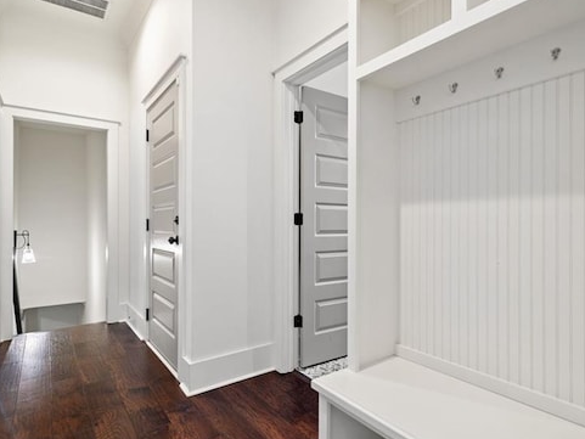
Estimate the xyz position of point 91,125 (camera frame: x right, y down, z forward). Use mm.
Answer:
(-2028, -955, 3999)

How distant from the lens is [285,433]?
184 centimetres

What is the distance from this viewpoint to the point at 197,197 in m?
2.39

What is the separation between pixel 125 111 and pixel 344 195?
2.73 metres

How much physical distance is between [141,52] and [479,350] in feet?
12.2

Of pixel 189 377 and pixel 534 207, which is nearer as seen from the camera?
pixel 534 207

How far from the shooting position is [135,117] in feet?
12.8

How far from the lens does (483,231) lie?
1269 millimetres

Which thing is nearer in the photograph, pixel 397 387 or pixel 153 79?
pixel 397 387

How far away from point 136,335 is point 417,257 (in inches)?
120

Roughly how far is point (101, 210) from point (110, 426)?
3.51 meters

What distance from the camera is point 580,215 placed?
1.01m

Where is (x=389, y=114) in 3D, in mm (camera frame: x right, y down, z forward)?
(422, -449, 1567)

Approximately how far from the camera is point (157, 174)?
3280mm

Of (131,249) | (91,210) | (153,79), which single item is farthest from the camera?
(91,210)

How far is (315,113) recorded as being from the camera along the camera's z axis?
8.78 feet

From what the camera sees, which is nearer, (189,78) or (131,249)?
(189,78)

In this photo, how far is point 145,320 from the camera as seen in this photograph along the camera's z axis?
3.49 m

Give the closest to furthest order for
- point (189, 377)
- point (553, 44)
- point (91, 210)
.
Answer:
point (553, 44)
point (189, 377)
point (91, 210)

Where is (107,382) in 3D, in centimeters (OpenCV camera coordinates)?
(-121, 108, 256)

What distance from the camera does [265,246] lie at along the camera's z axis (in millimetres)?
2646

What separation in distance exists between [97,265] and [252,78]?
3699 millimetres

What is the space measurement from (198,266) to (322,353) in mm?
1115
